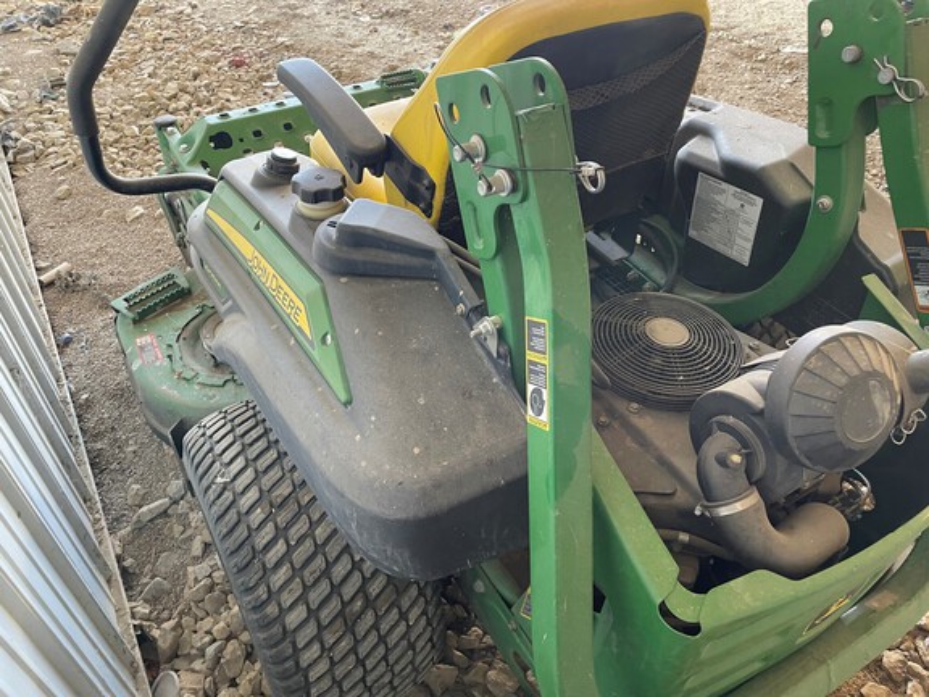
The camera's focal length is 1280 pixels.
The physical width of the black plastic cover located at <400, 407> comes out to 0.4 metres.
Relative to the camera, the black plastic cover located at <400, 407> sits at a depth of 2.2 metres.
